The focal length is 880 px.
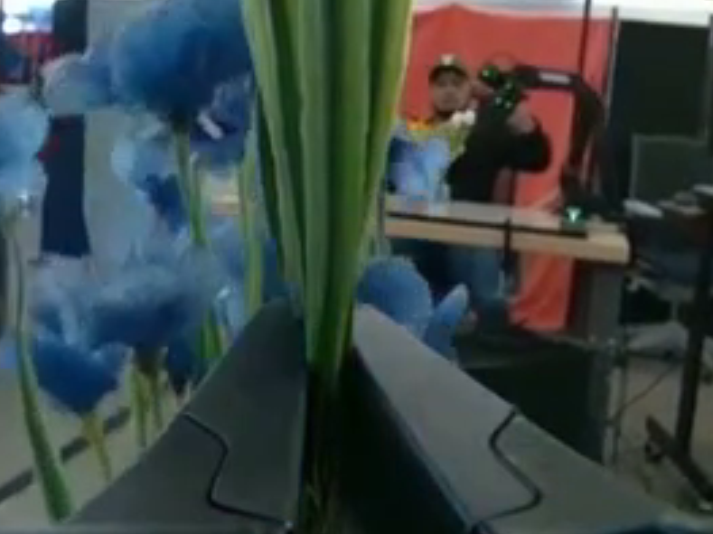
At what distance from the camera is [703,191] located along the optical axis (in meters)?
2.82

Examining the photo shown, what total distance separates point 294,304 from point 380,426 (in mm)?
25

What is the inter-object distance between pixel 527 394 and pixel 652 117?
2.55 meters

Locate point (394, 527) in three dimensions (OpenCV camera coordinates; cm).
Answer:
(0.3, 2.3, 8.0)

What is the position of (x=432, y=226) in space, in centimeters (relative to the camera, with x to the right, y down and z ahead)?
(20.7, -12.0, 255.9)

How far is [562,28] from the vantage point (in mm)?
4596

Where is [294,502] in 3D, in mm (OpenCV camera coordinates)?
(-5, 17, 64)

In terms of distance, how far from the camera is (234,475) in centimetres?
6.5

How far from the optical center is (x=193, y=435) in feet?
0.23

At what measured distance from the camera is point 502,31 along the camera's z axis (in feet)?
15.03

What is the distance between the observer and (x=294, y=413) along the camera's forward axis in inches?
3.02

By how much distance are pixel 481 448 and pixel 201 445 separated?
0.072ft

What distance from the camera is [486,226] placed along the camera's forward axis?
2.56m

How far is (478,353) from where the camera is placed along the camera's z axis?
222.4 centimetres

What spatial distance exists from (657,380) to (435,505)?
3911 millimetres

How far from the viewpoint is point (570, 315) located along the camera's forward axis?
2793 mm

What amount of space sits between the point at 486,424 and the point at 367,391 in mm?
14
